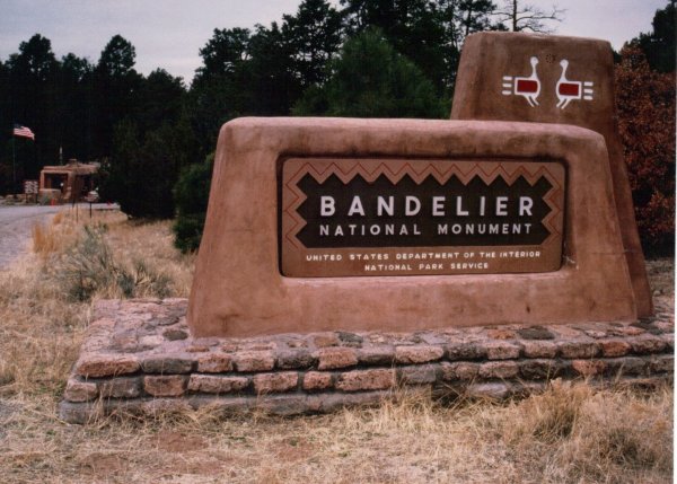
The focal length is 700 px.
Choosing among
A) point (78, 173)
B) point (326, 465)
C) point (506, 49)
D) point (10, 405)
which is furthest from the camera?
point (78, 173)

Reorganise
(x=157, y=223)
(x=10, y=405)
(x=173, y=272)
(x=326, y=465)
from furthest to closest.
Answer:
(x=157, y=223) → (x=173, y=272) → (x=10, y=405) → (x=326, y=465)

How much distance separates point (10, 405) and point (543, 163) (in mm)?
3703

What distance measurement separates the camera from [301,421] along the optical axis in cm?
396

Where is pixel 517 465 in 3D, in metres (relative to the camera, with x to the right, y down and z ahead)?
(0.87, 1.09, 3.44)

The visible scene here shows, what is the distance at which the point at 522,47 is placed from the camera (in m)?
4.99

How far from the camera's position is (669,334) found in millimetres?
4621

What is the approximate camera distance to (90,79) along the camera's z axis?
111ft

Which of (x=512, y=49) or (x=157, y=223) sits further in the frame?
(x=157, y=223)

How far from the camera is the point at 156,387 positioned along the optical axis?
12.7 ft

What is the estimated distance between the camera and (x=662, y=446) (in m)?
3.53

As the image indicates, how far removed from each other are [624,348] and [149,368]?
2.90 m

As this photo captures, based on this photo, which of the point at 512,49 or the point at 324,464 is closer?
the point at 324,464

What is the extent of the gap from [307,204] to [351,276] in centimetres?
54

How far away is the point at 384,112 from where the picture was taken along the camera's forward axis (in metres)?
9.66

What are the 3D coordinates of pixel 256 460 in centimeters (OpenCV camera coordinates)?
(-41, 109, 349)

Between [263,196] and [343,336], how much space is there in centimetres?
98

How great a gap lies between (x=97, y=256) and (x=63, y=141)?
2906 cm

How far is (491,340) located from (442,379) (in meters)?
0.43

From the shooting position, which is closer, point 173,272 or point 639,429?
point 639,429

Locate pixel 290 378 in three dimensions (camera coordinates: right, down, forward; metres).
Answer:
(-0.27, 0.77, 3.99)

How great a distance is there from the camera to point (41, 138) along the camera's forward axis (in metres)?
28.8

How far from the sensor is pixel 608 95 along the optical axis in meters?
5.17
